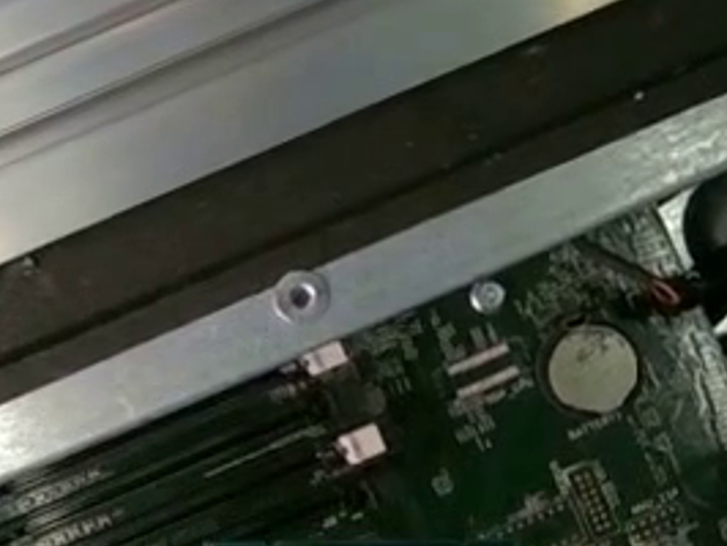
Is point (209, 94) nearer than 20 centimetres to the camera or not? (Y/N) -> N
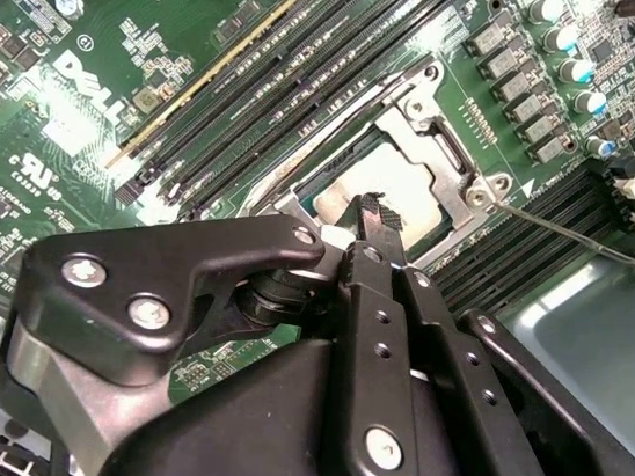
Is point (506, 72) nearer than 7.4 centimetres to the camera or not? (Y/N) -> N
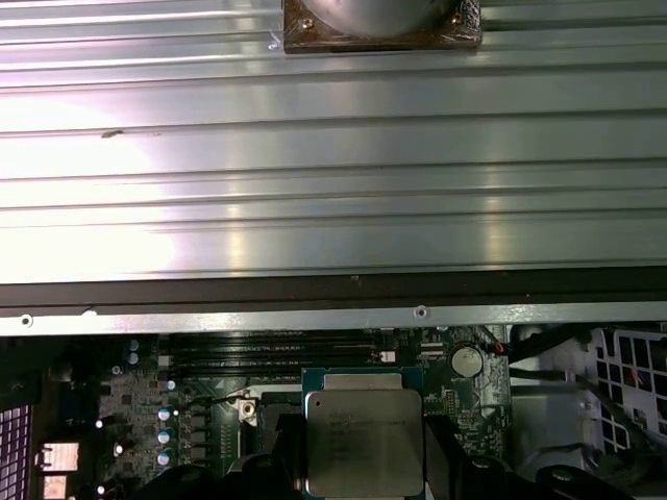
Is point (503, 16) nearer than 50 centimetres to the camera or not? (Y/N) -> Y
